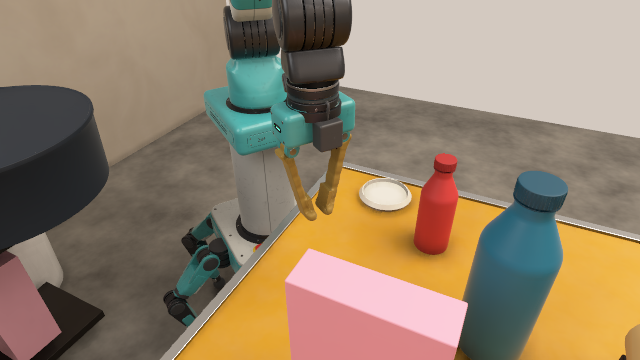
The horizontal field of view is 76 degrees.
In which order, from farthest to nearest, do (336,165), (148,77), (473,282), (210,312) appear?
(148,77) > (210,312) > (336,165) > (473,282)

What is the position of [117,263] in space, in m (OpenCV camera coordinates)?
(-0.856, 0.353, 1.748)

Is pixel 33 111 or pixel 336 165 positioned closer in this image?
pixel 336 165

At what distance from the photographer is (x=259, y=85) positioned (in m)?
0.982

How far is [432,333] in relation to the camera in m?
0.340

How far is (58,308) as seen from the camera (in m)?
1.459

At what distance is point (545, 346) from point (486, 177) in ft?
5.908

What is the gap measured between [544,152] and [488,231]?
2307 mm

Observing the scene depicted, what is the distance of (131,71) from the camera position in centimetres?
235.7

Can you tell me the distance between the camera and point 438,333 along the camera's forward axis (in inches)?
13.37

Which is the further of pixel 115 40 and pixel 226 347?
pixel 115 40

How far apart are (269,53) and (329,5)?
1.895 ft

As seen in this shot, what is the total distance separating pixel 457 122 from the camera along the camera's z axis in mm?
2808

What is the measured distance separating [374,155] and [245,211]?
4.532 feet

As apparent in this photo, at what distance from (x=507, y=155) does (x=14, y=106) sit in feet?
7.712

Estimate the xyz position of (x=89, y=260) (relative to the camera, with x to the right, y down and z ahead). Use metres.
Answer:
(-0.983, 0.343, 1.765)

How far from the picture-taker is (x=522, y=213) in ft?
1.436

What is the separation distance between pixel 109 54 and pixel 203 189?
0.880 m

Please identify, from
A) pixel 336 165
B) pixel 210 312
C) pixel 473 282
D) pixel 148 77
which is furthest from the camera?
pixel 148 77

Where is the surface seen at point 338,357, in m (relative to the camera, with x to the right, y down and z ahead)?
(0.019, 0.178, 0.414)

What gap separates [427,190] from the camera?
666mm

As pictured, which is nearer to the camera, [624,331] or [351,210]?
[624,331]

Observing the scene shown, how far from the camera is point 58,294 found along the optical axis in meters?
1.511
